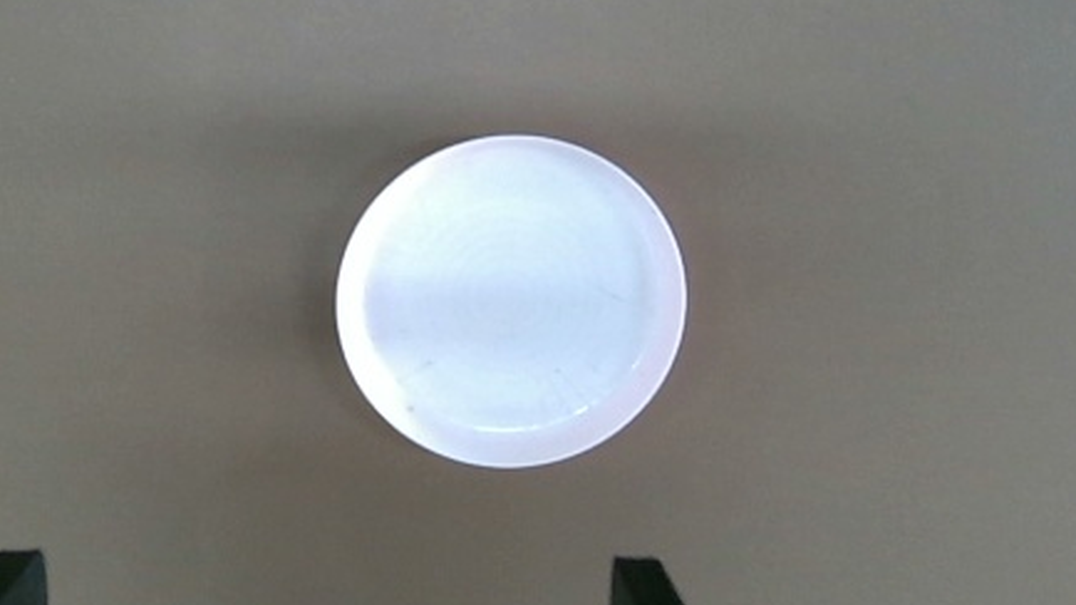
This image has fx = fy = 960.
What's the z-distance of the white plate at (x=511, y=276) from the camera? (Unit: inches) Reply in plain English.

In this image, the depth of the white plate at (x=511, y=276) is roughly 20.5 in.

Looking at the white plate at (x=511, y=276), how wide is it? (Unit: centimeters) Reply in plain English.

The physical width of the white plate at (x=511, y=276) comes out to 18.5 cm.

